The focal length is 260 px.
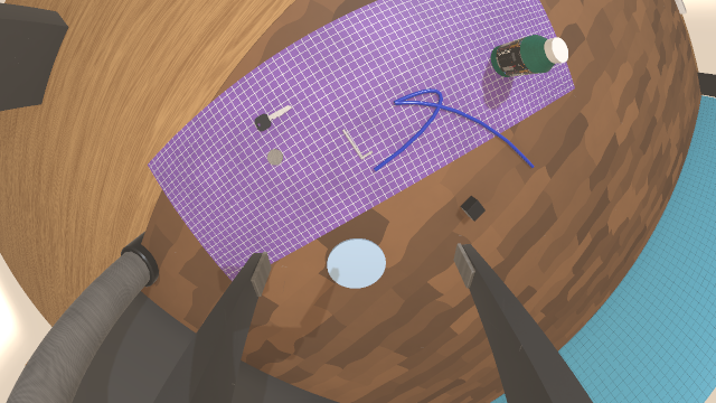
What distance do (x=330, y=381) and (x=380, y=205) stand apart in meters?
0.443

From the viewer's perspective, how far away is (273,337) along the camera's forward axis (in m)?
0.435

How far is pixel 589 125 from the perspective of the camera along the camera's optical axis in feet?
1.113

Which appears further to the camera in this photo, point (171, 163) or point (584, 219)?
point (584, 219)

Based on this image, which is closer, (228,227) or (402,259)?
(228,227)

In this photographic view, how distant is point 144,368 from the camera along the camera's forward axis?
0.276 metres

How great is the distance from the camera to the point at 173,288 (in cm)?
38.7

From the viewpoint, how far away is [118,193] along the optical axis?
3.293ft

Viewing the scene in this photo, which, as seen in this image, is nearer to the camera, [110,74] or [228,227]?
[228,227]

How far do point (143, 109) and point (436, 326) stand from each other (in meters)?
1.446

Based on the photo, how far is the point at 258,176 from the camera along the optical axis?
1.092ft

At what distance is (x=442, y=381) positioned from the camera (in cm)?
53.7

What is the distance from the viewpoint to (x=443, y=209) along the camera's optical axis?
0.370m

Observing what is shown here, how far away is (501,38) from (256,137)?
1.250ft

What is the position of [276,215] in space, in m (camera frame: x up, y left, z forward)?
(-0.020, 0.115, 0.353)

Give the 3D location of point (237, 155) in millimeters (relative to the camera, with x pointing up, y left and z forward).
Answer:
(63, 163, 321)

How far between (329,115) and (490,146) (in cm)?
23.6
